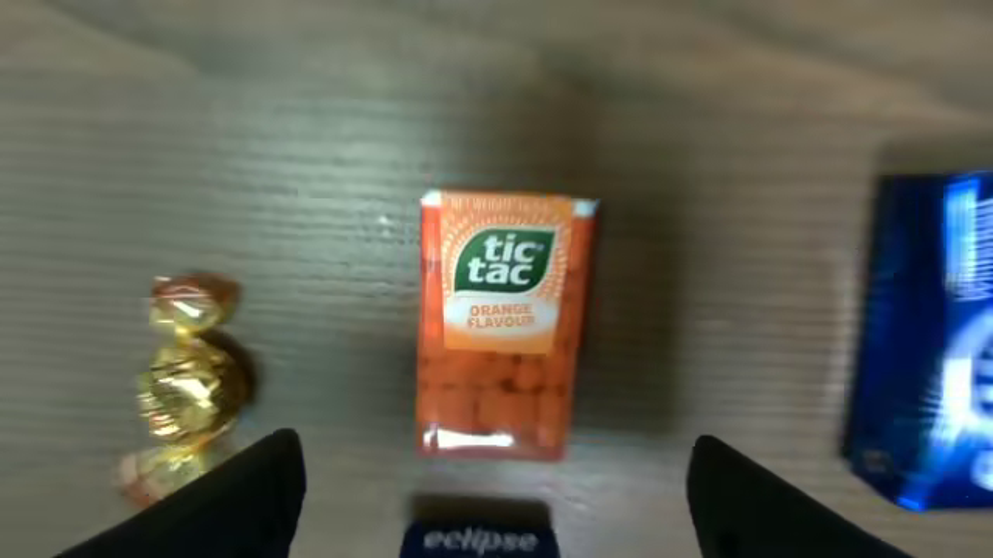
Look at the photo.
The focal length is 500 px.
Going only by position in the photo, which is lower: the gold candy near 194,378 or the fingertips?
The fingertips

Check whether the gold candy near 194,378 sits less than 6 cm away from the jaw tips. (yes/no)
No

